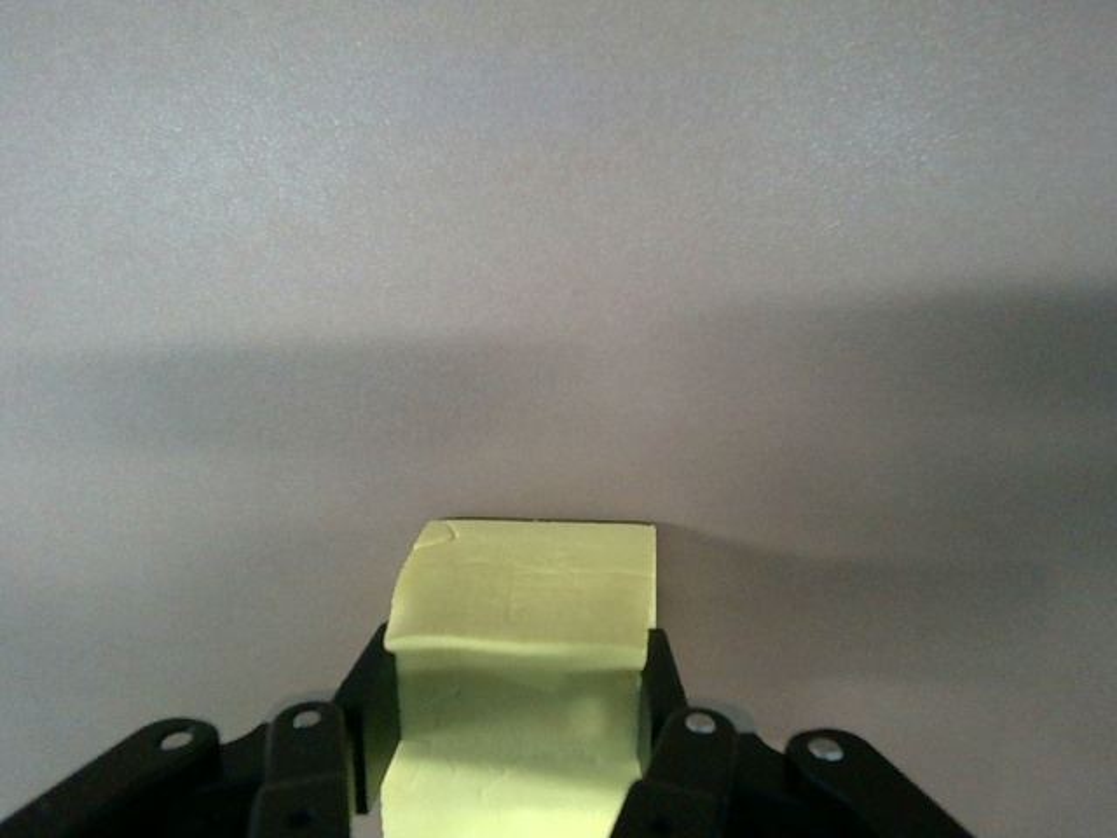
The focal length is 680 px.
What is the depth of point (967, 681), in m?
0.192
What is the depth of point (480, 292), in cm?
17.8
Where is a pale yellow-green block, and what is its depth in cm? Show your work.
Location: (520, 620)
Edge pixels: (398, 677), (637, 684)
Size in pixels = √((637 − 398)² + (684 − 677)²) = 239 px
Actual size ≈ 5.0 cm
Distance = focal length × actual size / size in pixels = 680 × 5.0 / 239 = 14.2 cm
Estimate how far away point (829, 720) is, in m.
0.199
